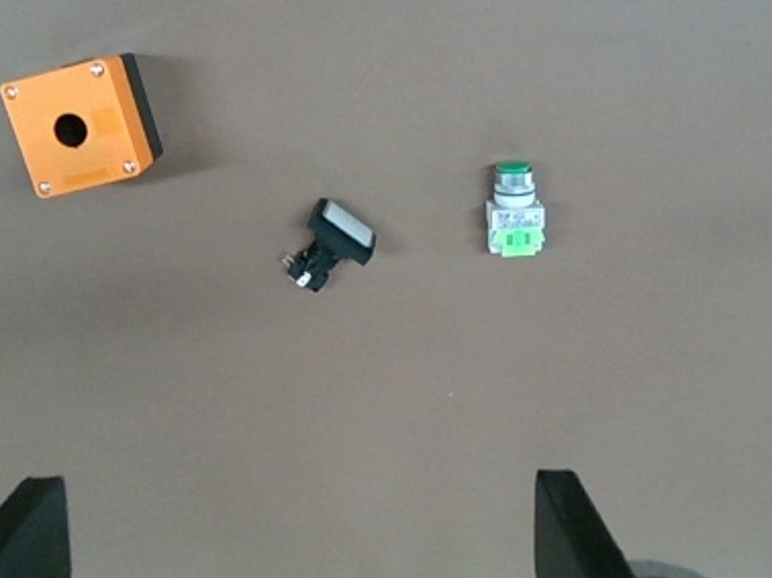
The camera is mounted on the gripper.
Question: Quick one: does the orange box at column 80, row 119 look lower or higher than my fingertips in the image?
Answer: Higher.

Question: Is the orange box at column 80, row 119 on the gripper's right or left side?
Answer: Left.

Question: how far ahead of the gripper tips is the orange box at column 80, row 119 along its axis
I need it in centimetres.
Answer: Approx. 34.9 centimetres.

